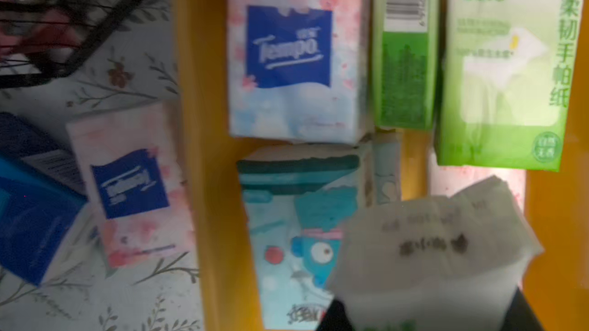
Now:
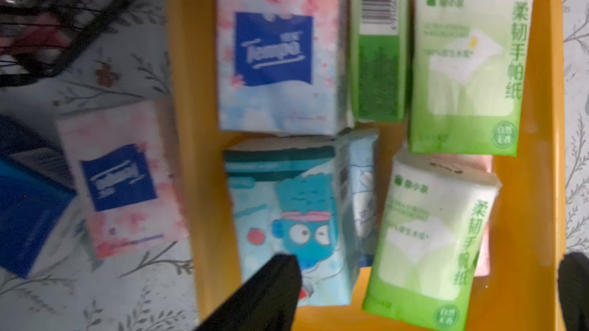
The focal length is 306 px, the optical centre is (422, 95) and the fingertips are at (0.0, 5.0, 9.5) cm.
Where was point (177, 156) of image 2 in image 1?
[186, 161]
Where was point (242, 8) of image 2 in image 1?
[254, 1]
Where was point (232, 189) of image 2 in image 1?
[247, 203]
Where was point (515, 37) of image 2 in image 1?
[562, 35]
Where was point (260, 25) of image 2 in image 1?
[275, 20]
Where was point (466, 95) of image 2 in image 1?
[504, 102]
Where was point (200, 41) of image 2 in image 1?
[209, 38]
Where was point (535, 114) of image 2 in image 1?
[580, 123]
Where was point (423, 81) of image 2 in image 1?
[455, 85]
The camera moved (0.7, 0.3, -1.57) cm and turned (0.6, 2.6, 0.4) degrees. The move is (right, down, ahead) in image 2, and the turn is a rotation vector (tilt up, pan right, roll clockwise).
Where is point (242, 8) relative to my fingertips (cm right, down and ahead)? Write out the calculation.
Match in image 1: (254, 1)
Lens distortion: small
With the camera's turn undone = (254, 1) rotated by (-0.6, -2.6, -0.4) degrees = (235, 3)
Parallax in x = 235 - 242 = -7 px, too small to triangulate
Depth ≈ 12.6 cm
Right of the camera ≈ -7.4 cm
Down from the camera ≈ -3.4 cm
From the fingertips = (right, down, depth) - fingertips = (-7.4, -3.4, 12.6) - (0.0, 5.0, 9.5) = (-7.4, -8.4, 3.1) cm
Between the fingers? no
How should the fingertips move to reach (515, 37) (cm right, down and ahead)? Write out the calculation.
Match in image 1: (562, 35)
Lens distortion: small
With the camera's turn undone = (562, 35) rotated by (-0.6, -2.6, -0.4) degrees = (545, 39)
Parallax in x = 545 - 515 = 30 px
Pixels from centre = 545 - 422 = 123 px
Depth = (focal length × move right - pixels from centre × move ahead) / parallax = (306 × 0.7 - 123 × (-1.57)) / 30 = (214.2 - (-193.11)) / 30 = 407.31 / 30 = 13.6 cm
Right of the camera ≈ 4.1 cm
Down from the camera ≈ -2.4 cm
From the fingertips = (right, down, depth) - fingertips = (4.1, -2.4, 13.6) - (0.0, 5.0, 9.5) = (4.1, -7.4, 4.1) cm
Between the fingers? no
